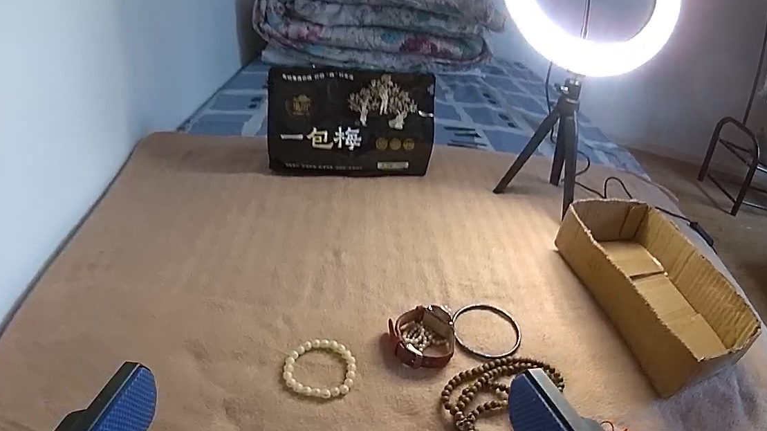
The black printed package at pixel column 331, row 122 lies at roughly 22 inches from the camera.
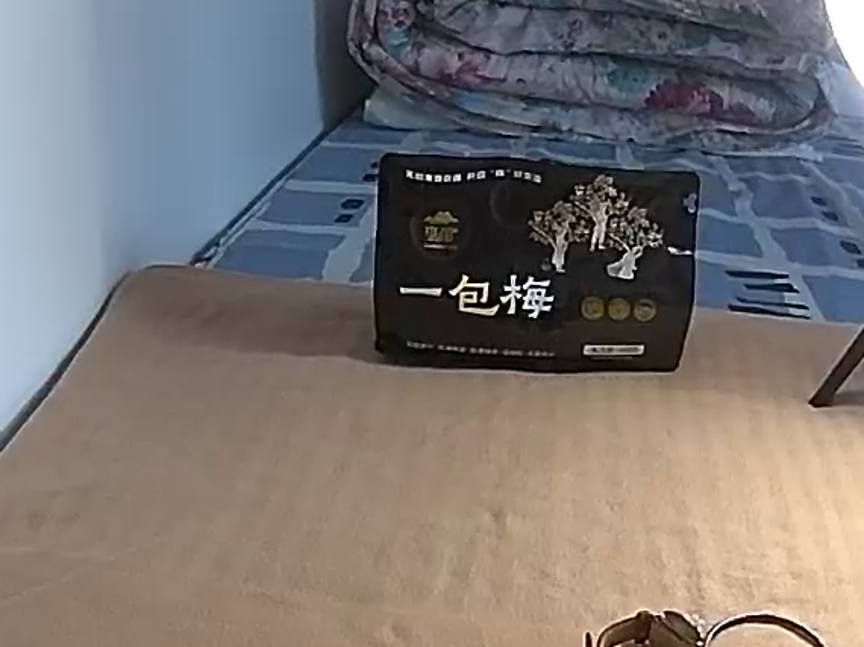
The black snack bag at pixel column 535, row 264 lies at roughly 26 inches from the camera.
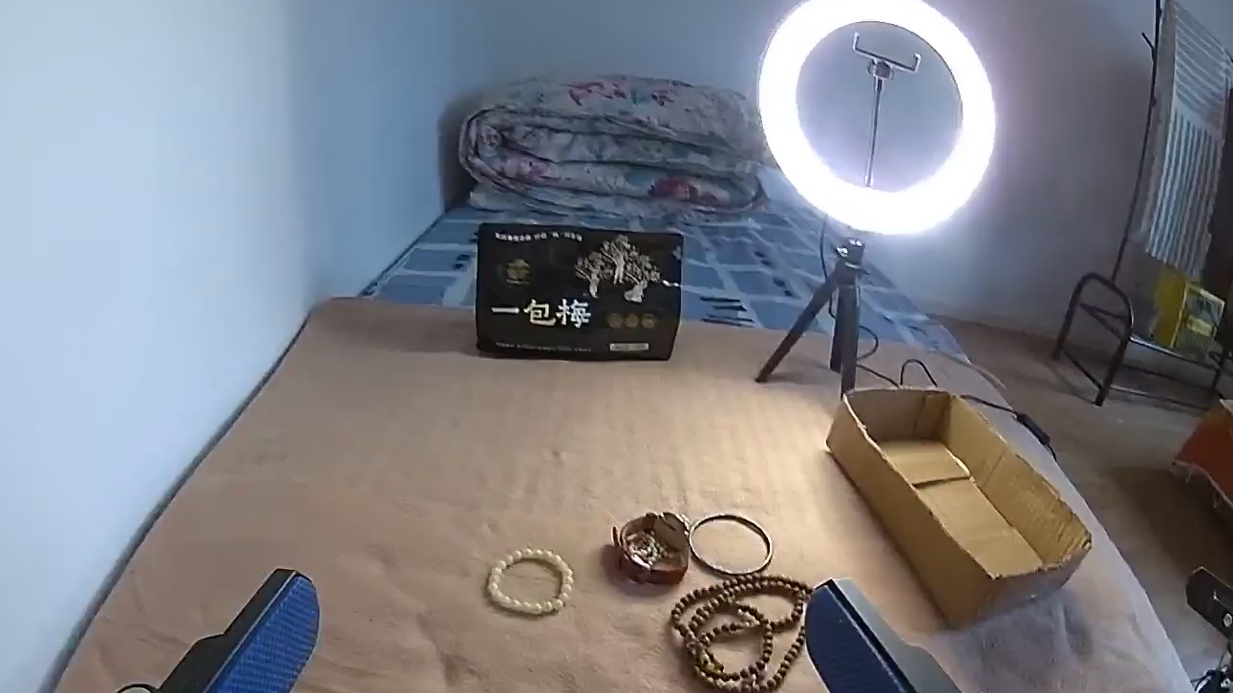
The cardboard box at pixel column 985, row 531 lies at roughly 17 inches from the camera.
